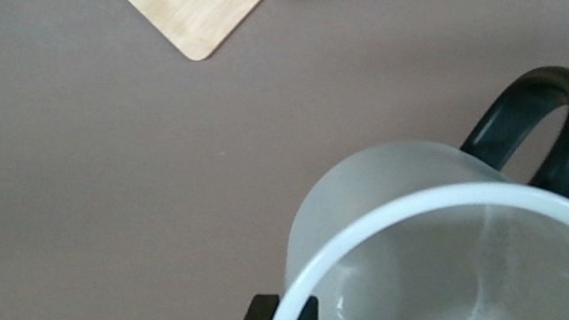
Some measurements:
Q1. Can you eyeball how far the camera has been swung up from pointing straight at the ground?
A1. 14°

